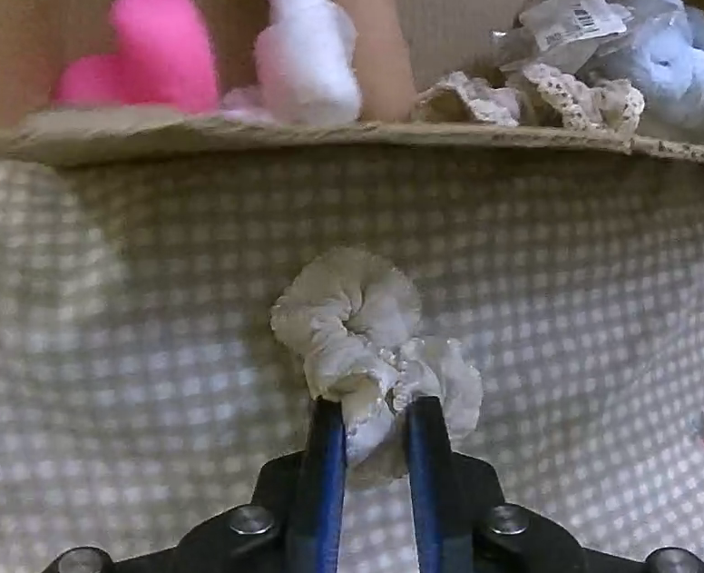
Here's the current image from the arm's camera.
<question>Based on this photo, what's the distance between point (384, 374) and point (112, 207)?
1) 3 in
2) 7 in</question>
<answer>1</answer>
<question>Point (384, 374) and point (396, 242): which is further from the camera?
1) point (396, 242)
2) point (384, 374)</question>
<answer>1</answer>
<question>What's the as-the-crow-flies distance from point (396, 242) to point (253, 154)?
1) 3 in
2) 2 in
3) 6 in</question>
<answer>2</answer>
